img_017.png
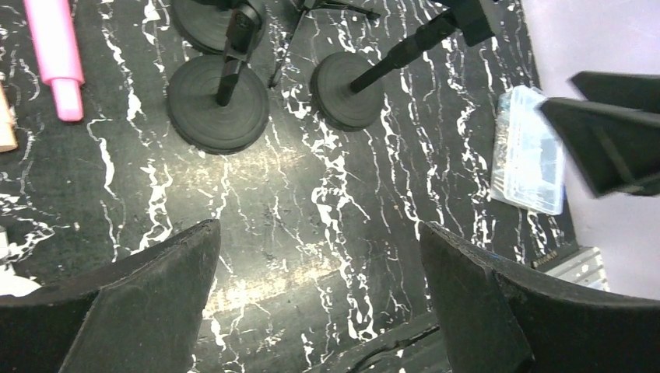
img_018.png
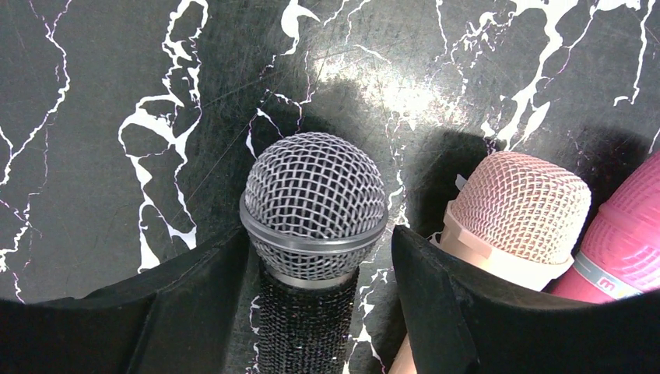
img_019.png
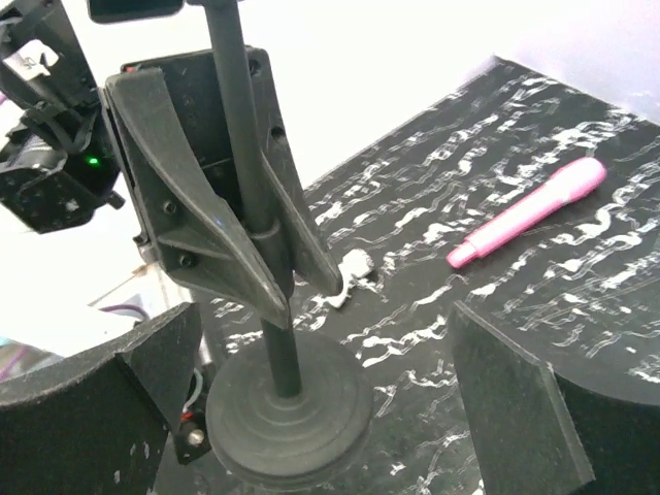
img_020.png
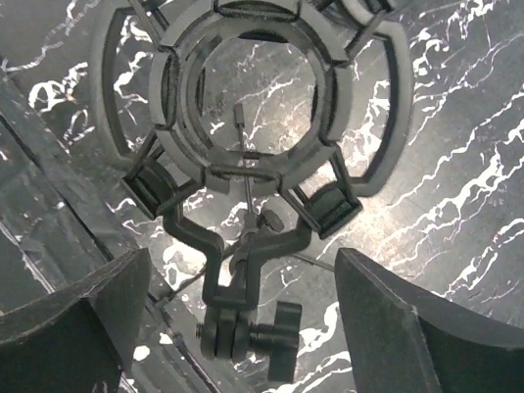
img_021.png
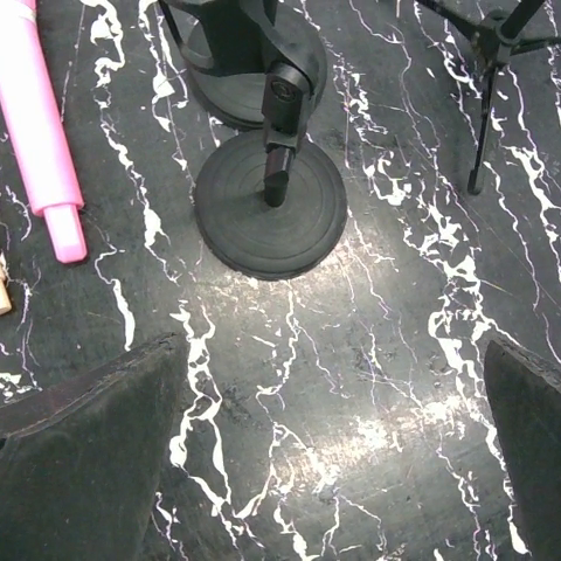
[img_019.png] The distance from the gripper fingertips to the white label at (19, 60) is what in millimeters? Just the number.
213

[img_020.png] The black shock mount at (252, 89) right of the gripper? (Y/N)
Y

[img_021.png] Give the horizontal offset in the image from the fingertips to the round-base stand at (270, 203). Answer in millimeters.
left 49

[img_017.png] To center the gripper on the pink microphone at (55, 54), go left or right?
left

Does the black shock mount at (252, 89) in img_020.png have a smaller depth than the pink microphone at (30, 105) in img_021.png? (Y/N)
N

